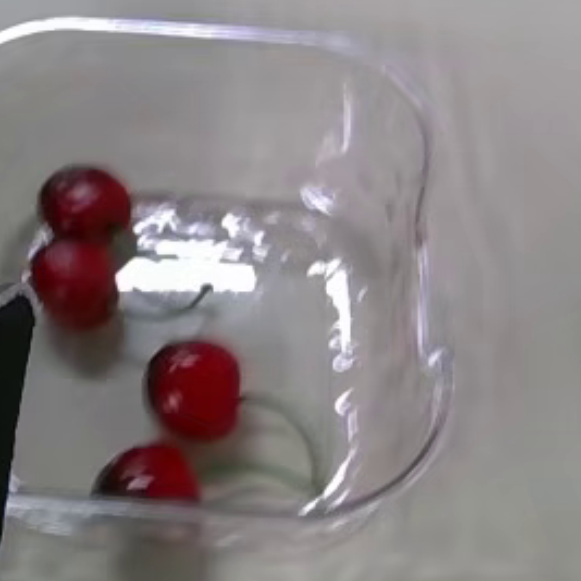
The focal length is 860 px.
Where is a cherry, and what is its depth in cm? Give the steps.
Pixel: (194, 375)
Edges: (193, 342), (193, 440)
Size in the image = 440 − 342 = 98 px
Actual size ≈ 2.9 cm
Distance from the camera = focal length × actual size / size in the image = 860 × 2.9 / 98 = 25.4 cm
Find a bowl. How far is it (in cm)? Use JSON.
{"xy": [268, 151], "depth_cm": 33.2}
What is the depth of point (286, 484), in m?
0.27
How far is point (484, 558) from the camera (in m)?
0.25
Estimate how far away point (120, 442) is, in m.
0.27
